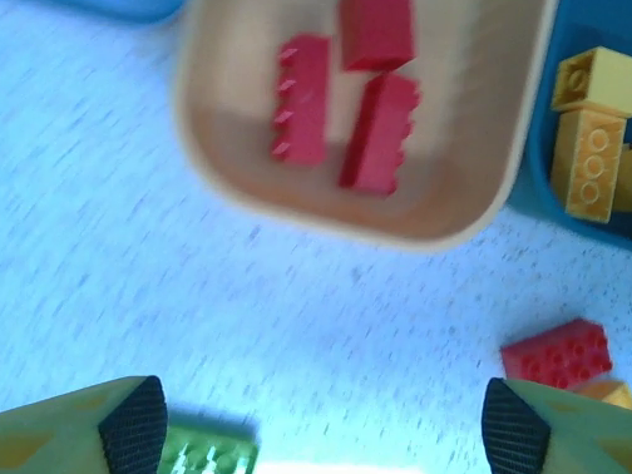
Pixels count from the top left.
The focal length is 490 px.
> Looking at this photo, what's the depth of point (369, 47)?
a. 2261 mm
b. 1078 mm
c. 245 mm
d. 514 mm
c
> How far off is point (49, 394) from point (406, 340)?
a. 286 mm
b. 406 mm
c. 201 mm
c
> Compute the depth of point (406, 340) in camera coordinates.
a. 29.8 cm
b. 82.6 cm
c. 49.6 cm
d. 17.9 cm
a
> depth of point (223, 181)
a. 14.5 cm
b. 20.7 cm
b
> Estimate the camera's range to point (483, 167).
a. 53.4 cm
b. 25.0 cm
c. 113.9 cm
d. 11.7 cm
b
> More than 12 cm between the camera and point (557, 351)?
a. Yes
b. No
a
